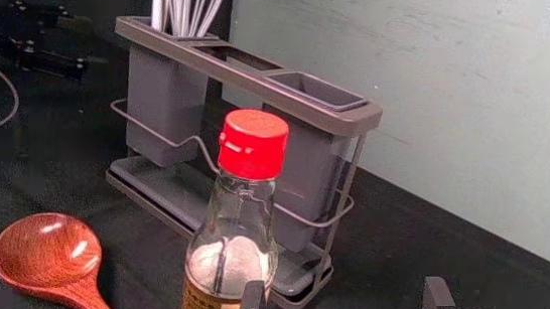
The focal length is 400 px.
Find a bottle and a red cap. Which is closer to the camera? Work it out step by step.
Bottle: at (232, 250), depth ≈ 18.4 cm
Red cap: at (254, 135), depth ≈ 16.4 cm
Comparison: 16.4 < 18.4
Closer to the camera: red cap
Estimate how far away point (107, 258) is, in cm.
30.4
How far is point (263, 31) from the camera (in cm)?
95.9
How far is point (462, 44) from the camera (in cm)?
73.7
